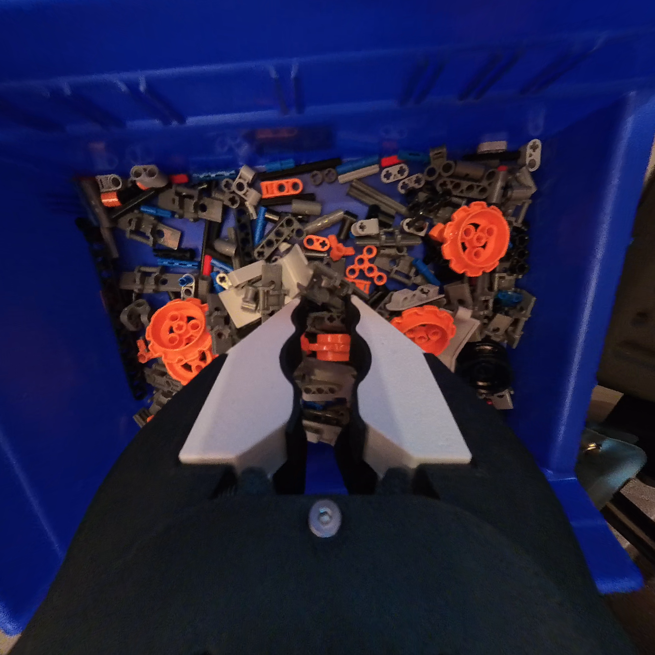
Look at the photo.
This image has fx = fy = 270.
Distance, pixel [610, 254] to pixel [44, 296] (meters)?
About 0.274 m.
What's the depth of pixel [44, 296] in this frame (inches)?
About 5.4 in.
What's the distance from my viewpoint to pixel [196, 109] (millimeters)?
About 101 mm.
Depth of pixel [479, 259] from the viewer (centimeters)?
About 15.6 cm.
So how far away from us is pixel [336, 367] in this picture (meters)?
About 0.177 m.
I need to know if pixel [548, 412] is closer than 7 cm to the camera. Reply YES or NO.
NO.
